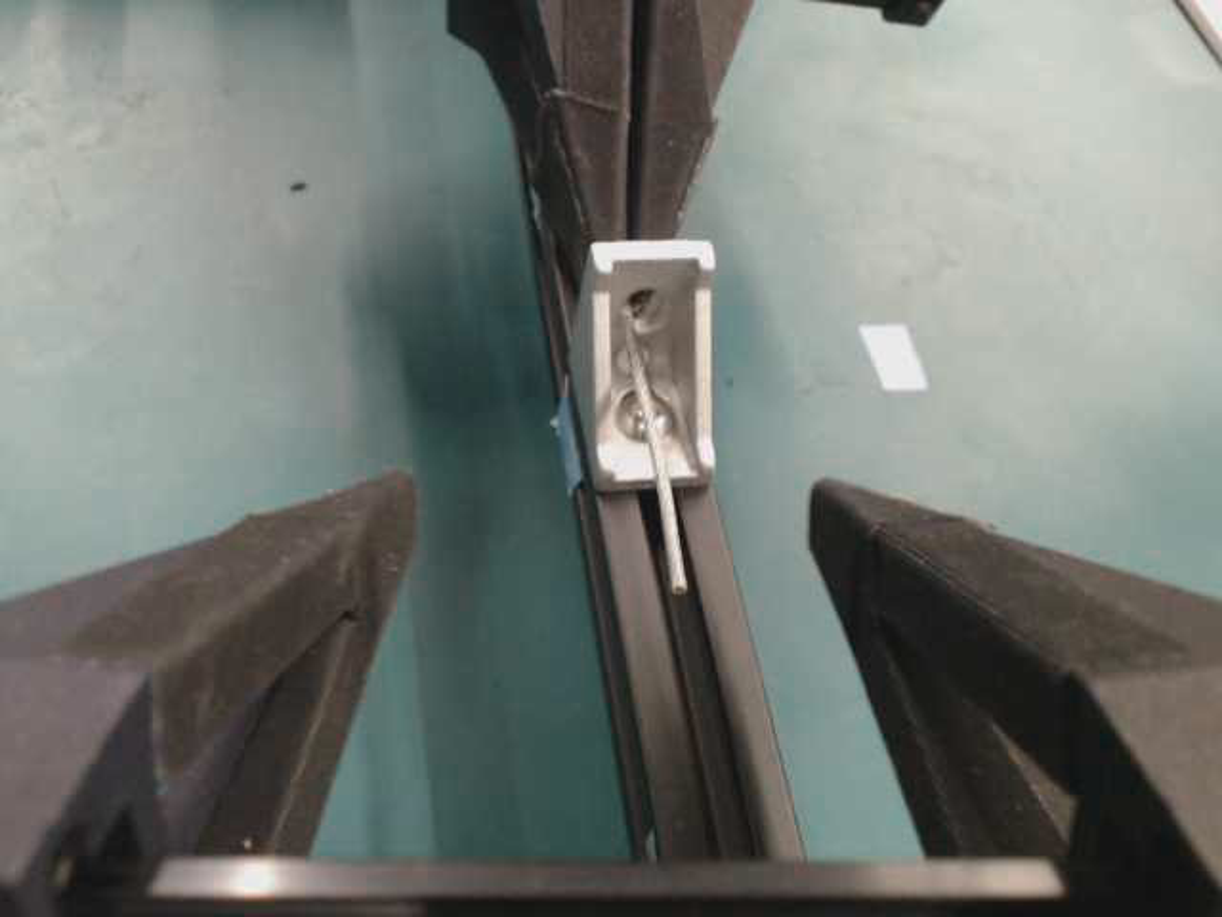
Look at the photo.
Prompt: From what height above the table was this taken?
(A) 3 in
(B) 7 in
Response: (B)

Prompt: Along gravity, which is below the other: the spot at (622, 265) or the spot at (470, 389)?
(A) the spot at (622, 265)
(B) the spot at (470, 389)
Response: (B)

